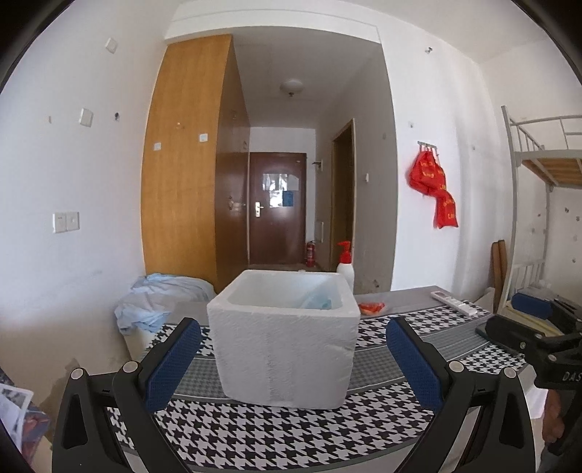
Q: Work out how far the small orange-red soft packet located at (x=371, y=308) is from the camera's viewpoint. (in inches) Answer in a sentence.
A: From the lens, the small orange-red soft packet located at (x=371, y=308) is about 22.1 in away.
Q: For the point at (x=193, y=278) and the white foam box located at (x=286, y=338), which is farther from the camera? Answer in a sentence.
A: Between the point at (x=193, y=278) and the white foam box located at (x=286, y=338), the object deeper in the scene is the point at (x=193, y=278).
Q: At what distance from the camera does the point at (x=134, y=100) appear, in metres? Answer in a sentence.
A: The depth of the point at (x=134, y=100) is 0.958 m.
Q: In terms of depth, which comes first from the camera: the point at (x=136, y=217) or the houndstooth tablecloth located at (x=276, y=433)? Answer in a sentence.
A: Checking the point at (x=136, y=217) against the houndstooth tablecloth located at (x=276, y=433), the one with less depth is the houndstooth tablecloth located at (x=276, y=433).
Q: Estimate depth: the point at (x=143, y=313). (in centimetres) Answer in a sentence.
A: The range from the camera to the point at (x=143, y=313) is 99.0 cm.
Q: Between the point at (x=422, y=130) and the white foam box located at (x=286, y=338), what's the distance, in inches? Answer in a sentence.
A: The white foam box located at (x=286, y=338) lies at a distance from the point at (x=422, y=130) of about 73.2 in.
